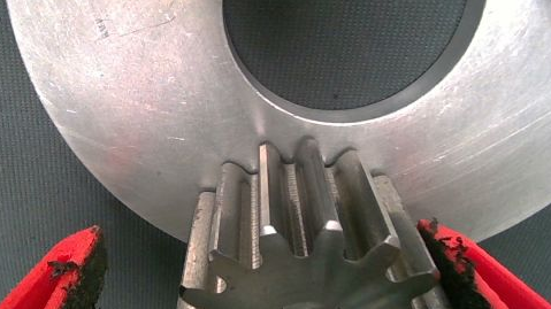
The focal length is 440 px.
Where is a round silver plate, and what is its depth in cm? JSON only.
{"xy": [143, 86], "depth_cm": 9.6}
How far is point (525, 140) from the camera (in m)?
0.098
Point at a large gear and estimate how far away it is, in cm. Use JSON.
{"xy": [310, 291], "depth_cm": 7.8}
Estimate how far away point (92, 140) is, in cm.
10.2
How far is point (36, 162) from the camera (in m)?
0.115
